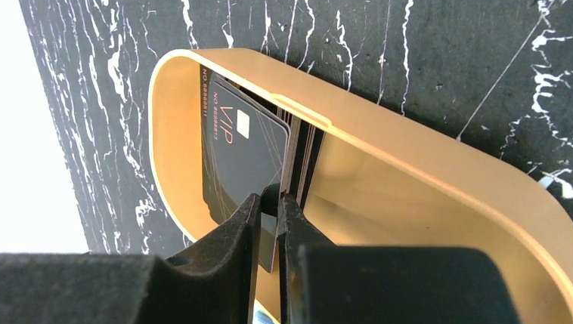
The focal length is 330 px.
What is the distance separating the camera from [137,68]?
0.847ft

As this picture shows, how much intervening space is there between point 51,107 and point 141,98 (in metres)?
0.295

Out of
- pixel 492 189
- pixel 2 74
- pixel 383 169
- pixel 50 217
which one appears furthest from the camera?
pixel 50 217

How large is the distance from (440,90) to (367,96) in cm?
2.9

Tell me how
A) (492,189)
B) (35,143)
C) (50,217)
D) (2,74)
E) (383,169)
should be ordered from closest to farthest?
(492,189)
(383,169)
(2,74)
(35,143)
(50,217)

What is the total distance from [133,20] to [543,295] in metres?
0.283

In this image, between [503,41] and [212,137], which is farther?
[212,137]

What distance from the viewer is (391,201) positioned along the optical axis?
0.445ft

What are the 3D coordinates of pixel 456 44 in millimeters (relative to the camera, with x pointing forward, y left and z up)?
(108, -57, 39)

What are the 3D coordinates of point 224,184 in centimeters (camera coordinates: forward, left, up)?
(17.9, 3.4, -1.2)

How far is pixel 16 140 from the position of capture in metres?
0.490

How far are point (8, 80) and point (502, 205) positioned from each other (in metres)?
0.609

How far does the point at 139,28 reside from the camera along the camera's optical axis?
23.9 centimetres

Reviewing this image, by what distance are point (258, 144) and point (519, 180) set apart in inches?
3.93

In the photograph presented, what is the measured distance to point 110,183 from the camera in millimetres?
384

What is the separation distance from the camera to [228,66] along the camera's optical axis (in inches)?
5.39

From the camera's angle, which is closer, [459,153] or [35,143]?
[459,153]

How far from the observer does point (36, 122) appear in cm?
50.4

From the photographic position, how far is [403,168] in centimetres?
9.2

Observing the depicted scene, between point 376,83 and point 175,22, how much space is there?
14.4cm

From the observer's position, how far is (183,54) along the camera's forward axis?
0.482 ft

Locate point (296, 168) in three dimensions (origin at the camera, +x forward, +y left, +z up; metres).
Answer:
(0.149, -0.005, -0.003)
